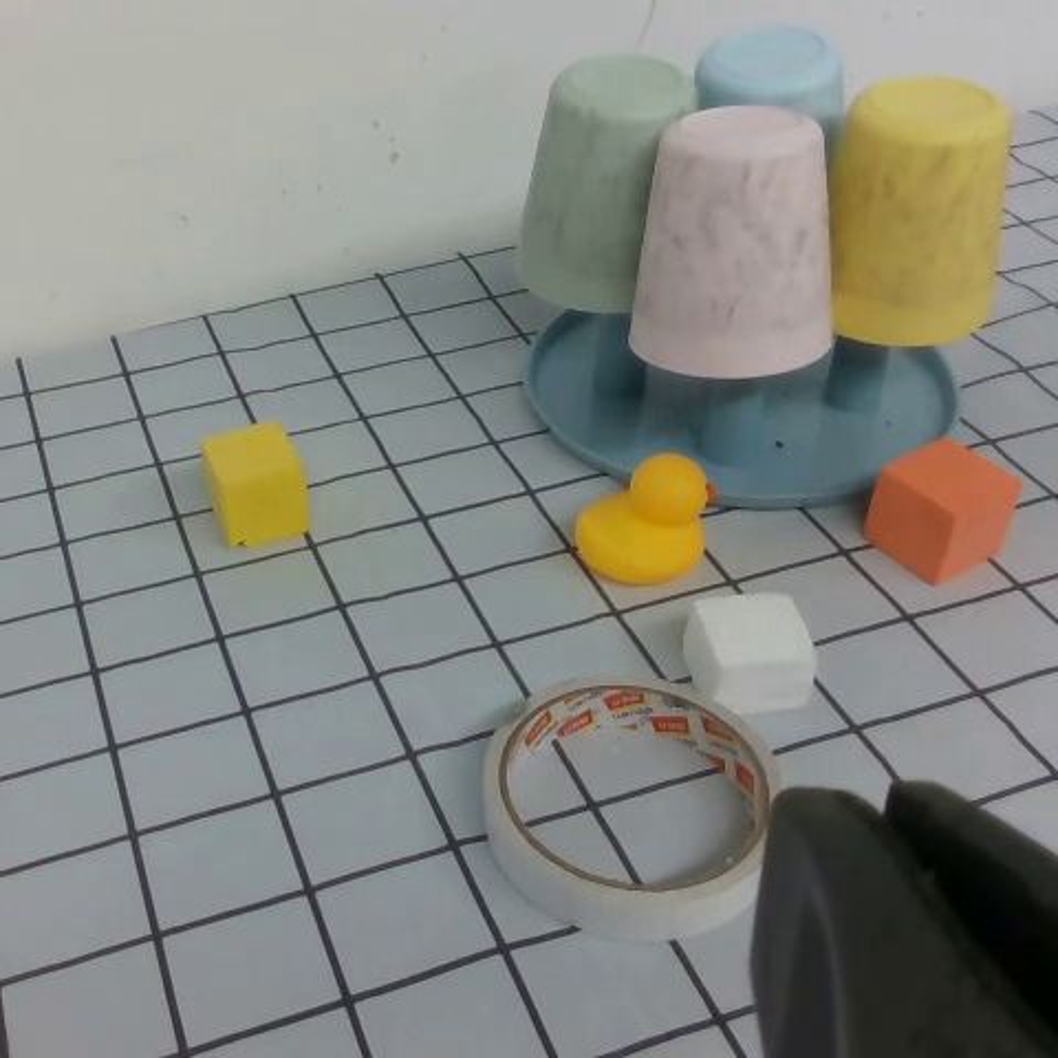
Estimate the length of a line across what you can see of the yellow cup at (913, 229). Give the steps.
Physical size ≈ 10.2 cm
Endpoints: (903, 345), (928, 77)
Apparent size = √((928 − 903)² + (345 − 77)²) = 269 px
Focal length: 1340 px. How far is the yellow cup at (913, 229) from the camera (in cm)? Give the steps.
Depth = focal length × physical size ÷ apparent size = 1340 × 10.2 ÷ 269 = 50.8 cm
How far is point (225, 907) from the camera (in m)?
0.412
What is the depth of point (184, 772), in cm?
45.5
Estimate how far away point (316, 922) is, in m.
0.406
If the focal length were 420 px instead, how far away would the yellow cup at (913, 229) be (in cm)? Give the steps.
Depth = focal length × physical size ÷ apparent size = 420 × 10.2 ÷ 269 = 15.9 cm
